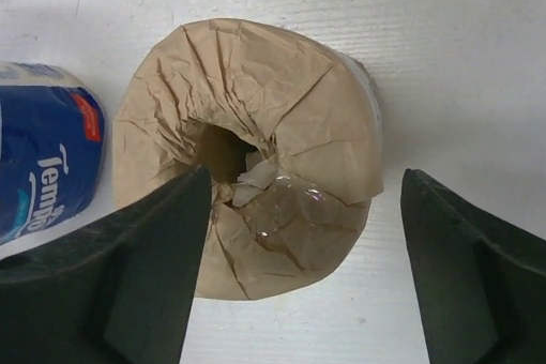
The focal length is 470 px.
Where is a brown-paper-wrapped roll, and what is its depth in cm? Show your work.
Location: (248, 104)
Opposite edges: (247, 21), (247, 299)
Size in the image = 299 − 21 = 278 px
Actual size ≈ 9.6 cm
Depth = focal length × actual size ÷ size in the image = 470 × 9.6 ÷ 278 = 16.2 cm
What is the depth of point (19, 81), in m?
0.253
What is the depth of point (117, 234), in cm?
8.8
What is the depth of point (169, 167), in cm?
16.7
